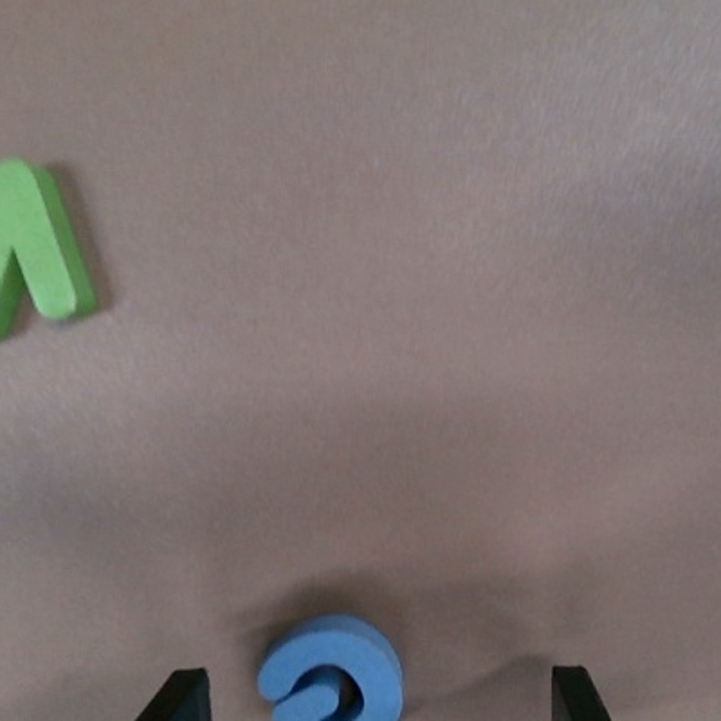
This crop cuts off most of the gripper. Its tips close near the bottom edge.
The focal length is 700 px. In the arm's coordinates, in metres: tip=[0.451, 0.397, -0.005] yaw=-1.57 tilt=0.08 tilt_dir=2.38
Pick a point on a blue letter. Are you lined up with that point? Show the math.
Blue letter: at (328, 685)
Spot straight below the gripper: (380, 689)
Gap right in the image ≈ -0.010 m
Gap up in the image ≈ 0.007 m
Image right, in the arm's axes = (cos(yaw), sin(yaw)) = (cos(-1.57), sin(-1.57)) = (0.001, -1.000)
Image up, in the arm's axes = (-sin(yaw), cos(yaw)) = (1.000, 0.001)
Move = gap right × image right + gap up × image up = -0.010 × (0.001, -1.000) + 0.007 × (1.000, 0.001) = (0.007, 0.010) m
Target = tip + move = (0.451, 0.397) + (0.007, 0.010) = (0.458, 0.407) m
Distance to move = √(0.007² + 0.010²) = 0.012 m
Lined up (within 0.02 m)? 0.012 < 0.02, so yes
